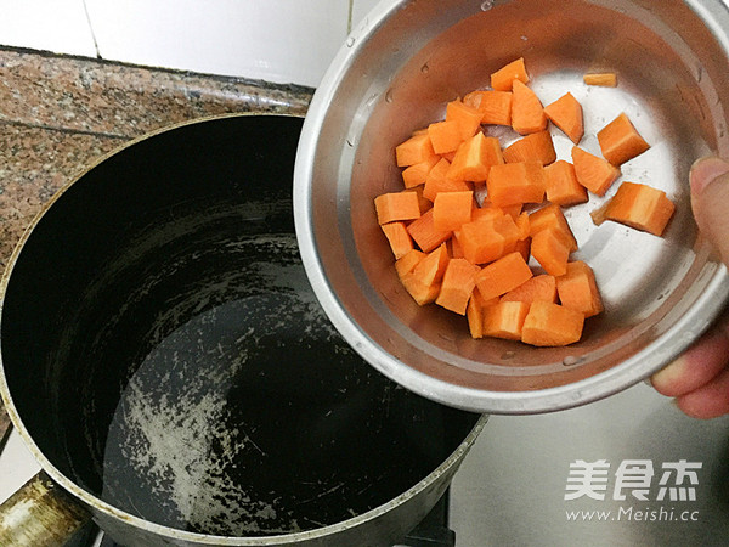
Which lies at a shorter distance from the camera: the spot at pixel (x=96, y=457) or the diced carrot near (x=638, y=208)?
Going with the diced carrot near (x=638, y=208).

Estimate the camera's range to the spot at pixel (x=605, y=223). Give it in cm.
I'd estimate 33.5 centimeters.

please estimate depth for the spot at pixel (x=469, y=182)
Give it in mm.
Depth: 343 millimeters.

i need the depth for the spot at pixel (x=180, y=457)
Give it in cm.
That's 41.7 centimeters.

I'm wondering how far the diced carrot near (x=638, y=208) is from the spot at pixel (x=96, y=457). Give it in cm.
Just about 23.3 centimeters.

